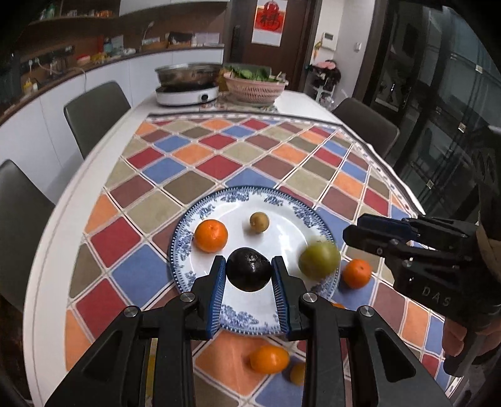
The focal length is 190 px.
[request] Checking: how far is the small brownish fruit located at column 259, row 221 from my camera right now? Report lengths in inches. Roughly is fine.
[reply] approx. 10 in
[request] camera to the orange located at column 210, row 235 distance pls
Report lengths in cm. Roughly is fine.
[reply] approx. 22 cm
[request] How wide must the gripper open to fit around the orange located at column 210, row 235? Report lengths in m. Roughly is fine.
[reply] approx. 0.04 m
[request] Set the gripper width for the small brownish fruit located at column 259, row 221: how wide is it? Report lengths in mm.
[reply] approx. 26 mm
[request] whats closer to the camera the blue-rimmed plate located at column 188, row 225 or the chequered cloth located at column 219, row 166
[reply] the blue-rimmed plate
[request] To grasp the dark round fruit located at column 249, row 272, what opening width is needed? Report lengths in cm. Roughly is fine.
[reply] approx. 3 cm
